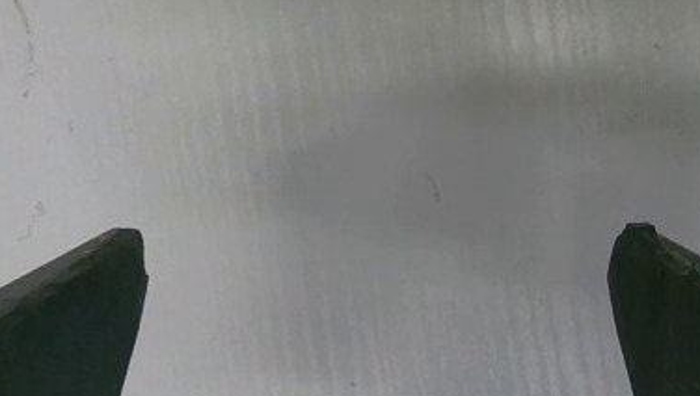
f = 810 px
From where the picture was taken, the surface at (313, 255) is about twenty-one centimetres away.
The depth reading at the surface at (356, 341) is twenty-one centimetres.
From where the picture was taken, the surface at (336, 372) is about twenty-one centimetres away.
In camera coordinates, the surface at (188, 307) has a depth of twenty-two centimetres.
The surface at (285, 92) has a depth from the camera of twenty centimetres.
